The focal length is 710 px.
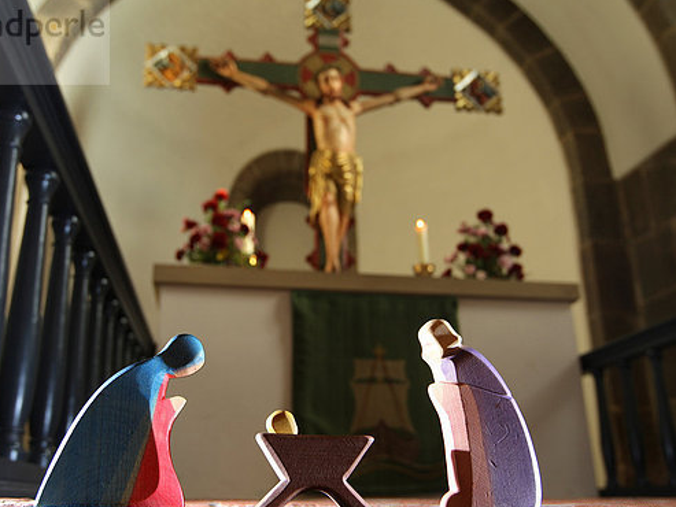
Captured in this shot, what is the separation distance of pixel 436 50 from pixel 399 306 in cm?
377

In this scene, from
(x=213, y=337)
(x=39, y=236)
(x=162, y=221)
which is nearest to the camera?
(x=39, y=236)

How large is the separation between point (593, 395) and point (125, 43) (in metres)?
4.82

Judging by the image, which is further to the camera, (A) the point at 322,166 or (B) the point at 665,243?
(B) the point at 665,243

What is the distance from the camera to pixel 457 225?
6525mm

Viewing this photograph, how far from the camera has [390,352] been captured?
10.9 feet

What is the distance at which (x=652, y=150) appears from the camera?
5.28 metres

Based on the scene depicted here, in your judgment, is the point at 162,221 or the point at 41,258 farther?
the point at 162,221

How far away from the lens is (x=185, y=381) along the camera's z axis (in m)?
3.00

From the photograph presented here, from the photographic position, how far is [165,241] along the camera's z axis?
20.1 feet

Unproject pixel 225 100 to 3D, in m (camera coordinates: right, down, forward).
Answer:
(-1.08, -1.47, 6.78)

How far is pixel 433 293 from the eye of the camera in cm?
351

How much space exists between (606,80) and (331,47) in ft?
8.13

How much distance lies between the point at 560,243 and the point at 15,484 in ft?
16.7

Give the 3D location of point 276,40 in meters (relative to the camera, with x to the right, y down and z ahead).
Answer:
(-0.57, -1.95, 6.47)

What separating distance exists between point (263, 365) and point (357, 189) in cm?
132

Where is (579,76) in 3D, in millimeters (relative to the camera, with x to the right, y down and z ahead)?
(1997, -1470, 5939)

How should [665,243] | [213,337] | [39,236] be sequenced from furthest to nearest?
1. [665,243]
2. [213,337]
3. [39,236]

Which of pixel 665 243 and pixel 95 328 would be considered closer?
pixel 95 328

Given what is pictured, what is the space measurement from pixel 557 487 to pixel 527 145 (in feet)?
12.1

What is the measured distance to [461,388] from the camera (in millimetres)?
704

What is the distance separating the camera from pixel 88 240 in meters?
2.34

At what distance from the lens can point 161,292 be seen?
3143 millimetres
